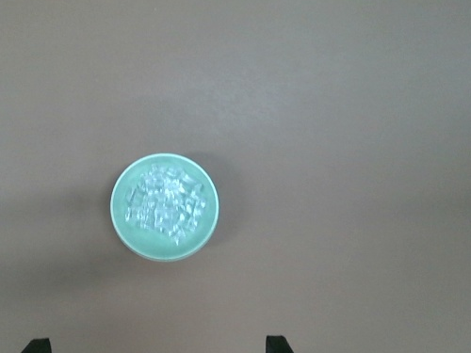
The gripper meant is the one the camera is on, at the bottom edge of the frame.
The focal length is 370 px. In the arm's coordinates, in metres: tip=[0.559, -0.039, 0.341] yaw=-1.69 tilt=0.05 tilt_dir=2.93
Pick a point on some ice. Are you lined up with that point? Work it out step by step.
Ice: pixel (167, 200)
Going straight down, the gripper lands at: (173, 215)
Error right in the picture: about -0.007 m
Error up in the picture: about 0.019 m
Picture right, in the arm's axes = (cos(yaw), sin(yaw)) = (cos(-1.69), sin(-1.69)) = (-0.119, -0.993)
Picture up, in the arm's axes = (-sin(yaw), cos(yaw)) = (0.993, -0.119)
Move = error right * picture right + error up * picture up = -0.007 * (-0.119, -0.993) + 0.019 * (0.993, -0.119) = (0.020, 0.005) m
New position = tip + move = (0.559, -0.039) + (0.020, 0.005) = (0.579, -0.034) m
Length of the move = sqrt(0.020^2 + 0.005^2) = 0.021 m
Lined up (within 0.02 m)? 0.021 >= 0.02, so no
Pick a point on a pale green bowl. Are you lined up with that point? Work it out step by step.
Pale green bowl: pixel (153, 245)
Going straight down, the gripper lands at: (173, 215)
Error right in the picture: about -0.027 m
Error up in the picture: about -0.038 m
Picture right, in the arm's axes = (cos(yaw), sin(yaw)) = (cos(-1.69), sin(-1.69)) = (-0.119, -0.993)
Picture up, in the arm's axes = (-sin(yaw), cos(yaw)) = (0.993, -0.119)
Move = error right * picture right + error up * picture up = -0.027 * (-0.119, -0.993) + (-0.038) * (0.993, -0.119) = (-0.035, 0.031) m
New position = tip + move = (0.559, -0.039) + (-0.035, 0.031) = (0.524, -0.008) m
Length of the move = sqrt((-0.035)^2 + 0.031^2) = 0.047 m
Lined up (within 0.02 m)? 0.047 >= 0.02, so no
